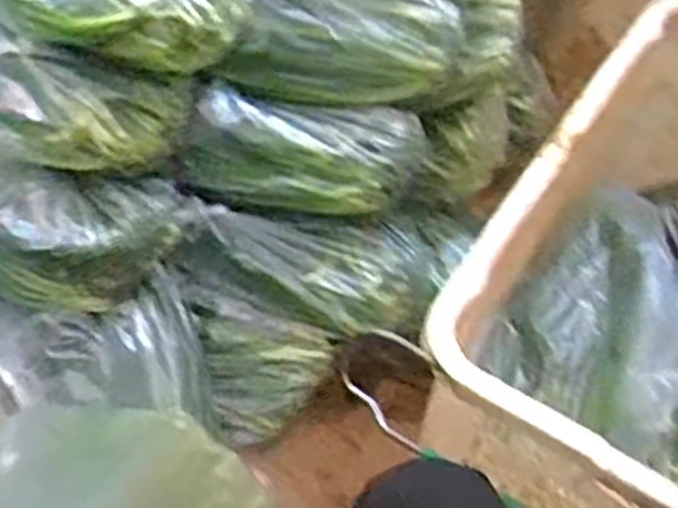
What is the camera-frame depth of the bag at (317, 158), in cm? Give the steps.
Edges: (182, 140), (419, 172)
Physical span across the view: about 28.2 cm
Span in the image = sqrt((419 - 182)^2 + (172 - 140)^2) = 239 px
Focal length: about 870 px
Depth = focal length * physical span / span in the image = 870 * 28.2 / 239 = 102.7 cm
